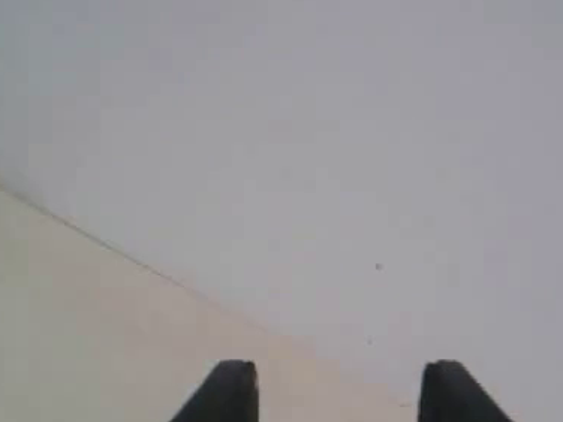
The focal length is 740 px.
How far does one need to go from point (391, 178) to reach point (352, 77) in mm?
48

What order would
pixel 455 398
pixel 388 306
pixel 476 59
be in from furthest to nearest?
pixel 388 306
pixel 476 59
pixel 455 398

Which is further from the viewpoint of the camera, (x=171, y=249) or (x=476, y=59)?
(x=171, y=249)

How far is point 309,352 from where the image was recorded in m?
0.382

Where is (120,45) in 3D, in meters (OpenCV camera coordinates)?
(-0.059, -0.061, 0.278)

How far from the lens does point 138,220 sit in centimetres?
34.0

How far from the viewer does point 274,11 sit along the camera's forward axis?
0.251 metres

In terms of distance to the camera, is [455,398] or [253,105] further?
[253,105]

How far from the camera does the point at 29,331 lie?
319mm

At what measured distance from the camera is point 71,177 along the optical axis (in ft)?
1.093

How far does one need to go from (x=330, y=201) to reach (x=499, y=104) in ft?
0.270

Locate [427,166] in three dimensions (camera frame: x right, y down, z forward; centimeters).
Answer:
(5.6, -1.7, 27.9)

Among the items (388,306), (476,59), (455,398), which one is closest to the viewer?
(455,398)

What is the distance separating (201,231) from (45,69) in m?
0.092

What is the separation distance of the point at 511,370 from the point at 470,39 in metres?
0.179

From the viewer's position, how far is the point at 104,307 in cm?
34.2

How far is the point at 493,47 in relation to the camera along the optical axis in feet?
0.786

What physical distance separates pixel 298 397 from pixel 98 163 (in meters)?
0.147

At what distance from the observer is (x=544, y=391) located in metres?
0.353

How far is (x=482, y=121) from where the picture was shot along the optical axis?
26.0 cm

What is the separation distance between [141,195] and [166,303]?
60 mm

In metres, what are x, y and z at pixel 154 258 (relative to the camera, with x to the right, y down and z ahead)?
(-0.060, 0.022, 0.357)
